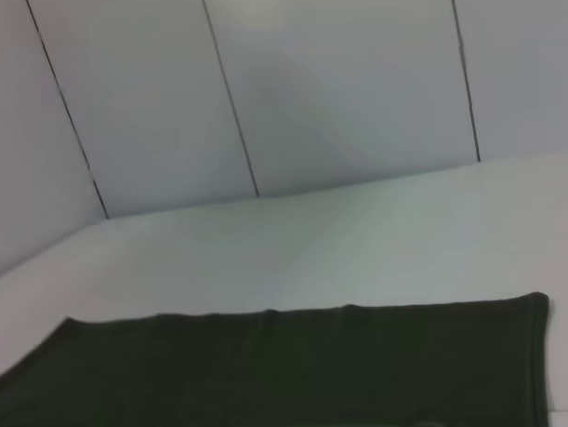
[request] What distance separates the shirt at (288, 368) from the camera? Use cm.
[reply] 46.4
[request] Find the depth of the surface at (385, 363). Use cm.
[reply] 43.5
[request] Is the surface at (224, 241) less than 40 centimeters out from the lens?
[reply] No.
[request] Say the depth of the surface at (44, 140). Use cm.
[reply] 110.1
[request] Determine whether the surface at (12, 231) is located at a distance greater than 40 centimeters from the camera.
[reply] Yes.
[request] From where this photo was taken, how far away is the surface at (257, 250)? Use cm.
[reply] 77.3
